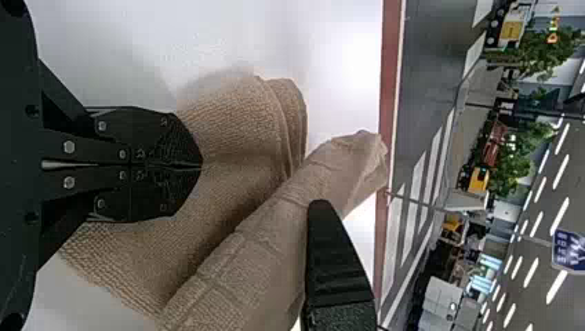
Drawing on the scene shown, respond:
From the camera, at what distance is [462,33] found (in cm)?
398.8

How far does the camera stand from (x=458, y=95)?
15.358 feet

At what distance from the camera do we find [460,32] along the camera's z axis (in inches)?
151.43

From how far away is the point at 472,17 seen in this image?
4167 millimetres

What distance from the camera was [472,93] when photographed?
18.588 ft

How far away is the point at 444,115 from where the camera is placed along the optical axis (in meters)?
4.325

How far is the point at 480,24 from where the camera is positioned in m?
4.712

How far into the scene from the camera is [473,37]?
4.605m

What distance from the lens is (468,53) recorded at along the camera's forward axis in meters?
4.523
